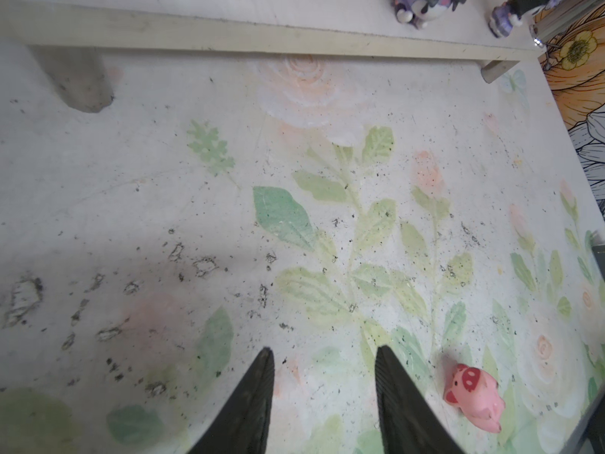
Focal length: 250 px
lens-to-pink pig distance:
182 mm
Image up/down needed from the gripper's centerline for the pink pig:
Down
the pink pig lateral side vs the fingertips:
Right
